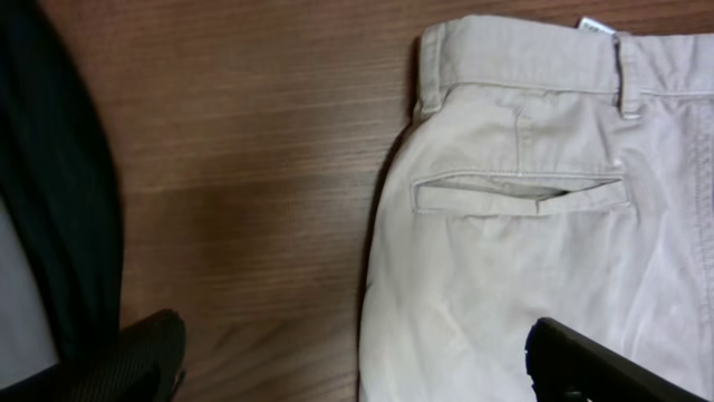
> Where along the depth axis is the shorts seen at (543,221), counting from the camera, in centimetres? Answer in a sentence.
Along the camera's viewing axis, the shorts seen at (543,221) is 24.6 cm out.
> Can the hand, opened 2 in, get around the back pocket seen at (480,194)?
Yes
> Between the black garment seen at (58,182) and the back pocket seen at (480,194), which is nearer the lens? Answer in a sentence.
Out of the back pocket seen at (480,194) and the black garment seen at (58,182), closest to the camera is the black garment.
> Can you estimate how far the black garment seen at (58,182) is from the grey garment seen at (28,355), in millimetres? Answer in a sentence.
The real-world distance between the grey garment seen at (28,355) and the black garment seen at (58,182) is approximately 90 mm.
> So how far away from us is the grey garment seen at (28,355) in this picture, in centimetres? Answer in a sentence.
The depth of the grey garment seen at (28,355) is 18.5 cm.
